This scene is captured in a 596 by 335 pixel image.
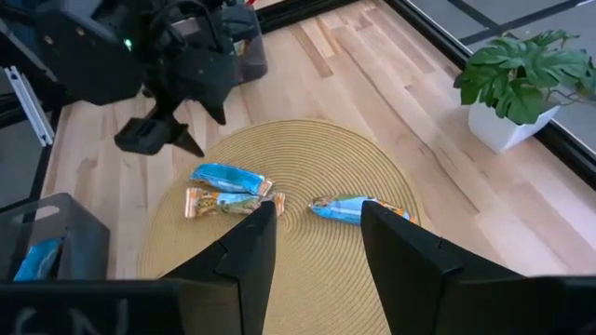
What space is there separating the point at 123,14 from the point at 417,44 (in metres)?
0.477

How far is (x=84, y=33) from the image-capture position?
8.41 inches

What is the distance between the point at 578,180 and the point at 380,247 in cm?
40.4

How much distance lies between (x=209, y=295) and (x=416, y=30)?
0.635m

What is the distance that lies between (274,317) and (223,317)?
311mm

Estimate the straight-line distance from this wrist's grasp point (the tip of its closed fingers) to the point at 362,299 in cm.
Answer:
25.4

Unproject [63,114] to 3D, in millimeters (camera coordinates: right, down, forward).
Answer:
(-476, -103, 616)

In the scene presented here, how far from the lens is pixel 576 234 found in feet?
1.052

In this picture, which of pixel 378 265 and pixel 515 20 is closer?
pixel 378 265

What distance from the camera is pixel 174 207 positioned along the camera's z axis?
433 millimetres

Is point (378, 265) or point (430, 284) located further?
point (378, 265)

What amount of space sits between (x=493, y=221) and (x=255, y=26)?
49.9 cm

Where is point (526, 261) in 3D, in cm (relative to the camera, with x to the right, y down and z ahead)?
(24.2, 10.1, 31.4)

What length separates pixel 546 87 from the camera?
28.9cm

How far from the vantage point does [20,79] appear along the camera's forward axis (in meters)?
0.554

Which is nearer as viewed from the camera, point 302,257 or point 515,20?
point 302,257

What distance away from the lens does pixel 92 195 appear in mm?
476

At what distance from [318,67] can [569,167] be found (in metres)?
0.392

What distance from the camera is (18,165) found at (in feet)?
1.809

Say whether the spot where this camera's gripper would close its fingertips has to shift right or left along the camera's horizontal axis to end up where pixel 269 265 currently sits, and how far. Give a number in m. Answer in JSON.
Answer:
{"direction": "left", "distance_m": 0.018}

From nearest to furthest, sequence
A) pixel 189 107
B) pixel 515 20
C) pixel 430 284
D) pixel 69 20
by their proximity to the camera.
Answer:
pixel 430 284, pixel 69 20, pixel 189 107, pixel 515 20

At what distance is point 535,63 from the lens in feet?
0.978

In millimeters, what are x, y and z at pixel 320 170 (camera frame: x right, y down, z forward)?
(35, 8, 425)

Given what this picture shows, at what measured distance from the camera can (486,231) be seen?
13.34 inches

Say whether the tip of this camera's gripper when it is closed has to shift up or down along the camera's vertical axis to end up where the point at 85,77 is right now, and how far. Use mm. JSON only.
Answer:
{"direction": "up", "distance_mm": 87}

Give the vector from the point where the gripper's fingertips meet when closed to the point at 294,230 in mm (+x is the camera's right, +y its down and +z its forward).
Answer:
(-12, 63, 272)

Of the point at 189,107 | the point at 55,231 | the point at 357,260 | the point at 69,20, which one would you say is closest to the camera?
the point at 69,20
